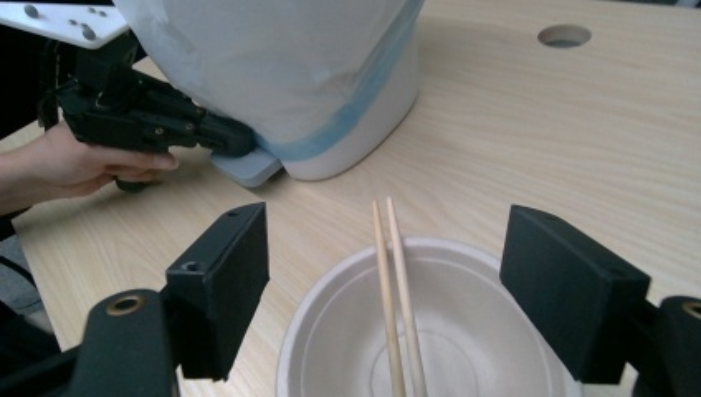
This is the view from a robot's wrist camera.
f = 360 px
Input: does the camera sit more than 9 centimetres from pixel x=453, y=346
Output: Yes.
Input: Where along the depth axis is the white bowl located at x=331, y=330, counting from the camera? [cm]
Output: Around 19.7 centimetres.
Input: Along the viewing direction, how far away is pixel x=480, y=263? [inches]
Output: 7.4 inches from the camera.
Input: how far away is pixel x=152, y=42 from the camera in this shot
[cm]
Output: Around 22.9 centimetres.
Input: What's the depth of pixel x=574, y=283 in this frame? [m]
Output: It's about 0.074 metres away.
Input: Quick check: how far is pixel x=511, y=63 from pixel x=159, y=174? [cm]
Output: Approximately 37.9 centimetres.
